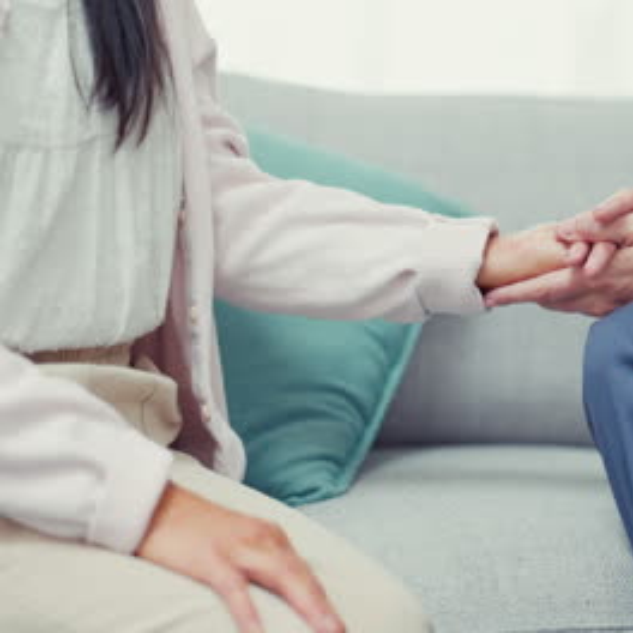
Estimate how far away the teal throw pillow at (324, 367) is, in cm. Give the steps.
Edges: (365, 164), (246, 484)
Physical span ≈ 33.6 cm
Span in pixels = √((365 − 246)² + (484 − 164)²) = 341 px
Focal length ≈ 2690 px
Depth = focal length × physical span ÷ span in pixels = 2690 × 33.6 ÷ 341 = 265.1 cm
